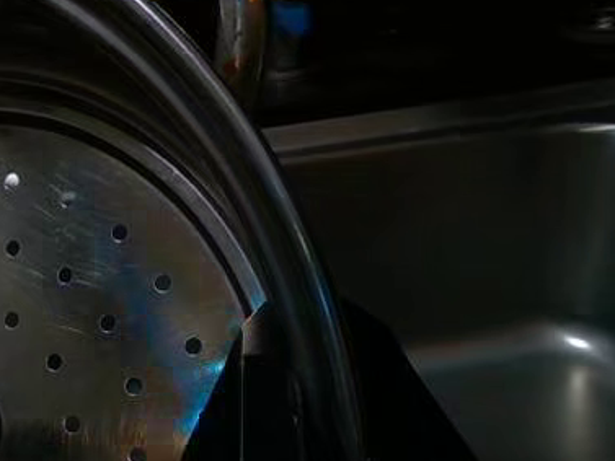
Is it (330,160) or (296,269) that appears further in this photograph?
(330,160)

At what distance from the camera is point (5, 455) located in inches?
5.45

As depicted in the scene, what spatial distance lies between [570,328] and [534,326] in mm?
24

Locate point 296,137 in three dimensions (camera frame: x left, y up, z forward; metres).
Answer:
(0.008, 0.063, 0.445)

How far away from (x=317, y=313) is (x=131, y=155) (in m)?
0.076

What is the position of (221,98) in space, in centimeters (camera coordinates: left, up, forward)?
(1.0, 1.5, 7.5)

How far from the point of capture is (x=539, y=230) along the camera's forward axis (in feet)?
1.547

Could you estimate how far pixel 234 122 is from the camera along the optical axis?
75 mm

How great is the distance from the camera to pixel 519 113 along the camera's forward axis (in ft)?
1.508

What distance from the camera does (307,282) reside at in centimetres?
7.5

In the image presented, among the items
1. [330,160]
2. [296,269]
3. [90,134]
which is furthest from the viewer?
[330,160]

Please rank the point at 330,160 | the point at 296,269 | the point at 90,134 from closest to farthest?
1. the point at 296,269
2. the point at 90,134
3. the point at 330,160

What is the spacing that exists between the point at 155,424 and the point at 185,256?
35 mm

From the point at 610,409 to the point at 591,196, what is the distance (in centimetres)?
14.4

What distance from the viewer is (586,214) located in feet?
1.509

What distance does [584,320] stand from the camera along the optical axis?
0.487 m

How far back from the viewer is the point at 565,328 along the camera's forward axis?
1.622ft

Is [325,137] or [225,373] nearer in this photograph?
[225,373]

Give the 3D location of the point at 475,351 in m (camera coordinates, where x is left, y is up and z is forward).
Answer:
(-0.124, -0.090, 0.504)

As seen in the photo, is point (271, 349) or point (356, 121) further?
point (356, 121)

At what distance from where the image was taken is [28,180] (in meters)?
0.141

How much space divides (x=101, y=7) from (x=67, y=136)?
0.066 meters

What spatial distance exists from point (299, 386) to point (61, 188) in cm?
8.7
